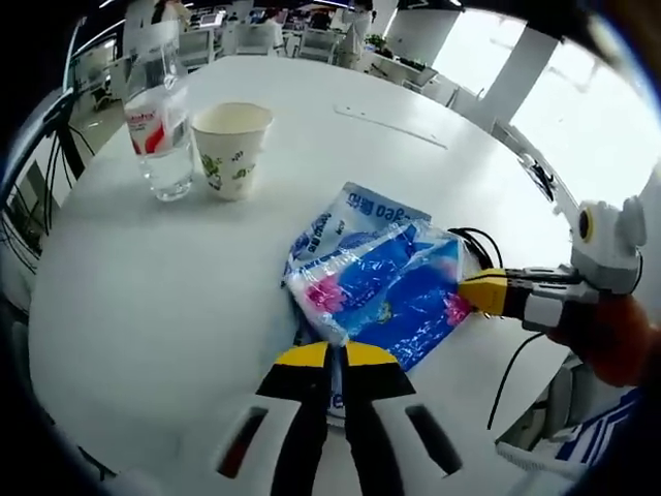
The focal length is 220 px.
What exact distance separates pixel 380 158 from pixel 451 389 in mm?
318

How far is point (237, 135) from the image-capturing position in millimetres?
135

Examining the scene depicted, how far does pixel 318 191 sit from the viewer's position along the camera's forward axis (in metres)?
0.236

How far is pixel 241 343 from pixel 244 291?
1.61 inches

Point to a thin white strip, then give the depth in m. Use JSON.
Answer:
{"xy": [392, 122], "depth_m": 0.429}

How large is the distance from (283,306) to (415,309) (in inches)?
3.94

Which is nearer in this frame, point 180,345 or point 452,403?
point 180,345

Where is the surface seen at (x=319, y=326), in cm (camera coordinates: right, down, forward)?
(-1.0, 4.8, 12.5)

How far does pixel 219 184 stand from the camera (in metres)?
0.173

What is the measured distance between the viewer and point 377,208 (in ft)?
0.716

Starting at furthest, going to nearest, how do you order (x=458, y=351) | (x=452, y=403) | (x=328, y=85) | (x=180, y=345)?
(x=328, y=85), (x=458, y=351), (x=452, y=403), (x=180, y=345)

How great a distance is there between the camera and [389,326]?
0.460 feet

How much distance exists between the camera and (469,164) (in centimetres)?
44.8

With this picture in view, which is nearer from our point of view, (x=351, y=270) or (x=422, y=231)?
(x=351, y=270)

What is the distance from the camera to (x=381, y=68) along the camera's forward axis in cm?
258.1

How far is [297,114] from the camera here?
0.332 meters

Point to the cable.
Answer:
[477, 244]

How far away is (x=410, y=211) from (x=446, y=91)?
12.250ft

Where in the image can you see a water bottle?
(155, 114)

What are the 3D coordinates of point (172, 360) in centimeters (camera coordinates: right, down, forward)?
(-12.1, 8.4, 11.0)

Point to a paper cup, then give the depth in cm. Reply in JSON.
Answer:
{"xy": [229, 145], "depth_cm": 14.0}
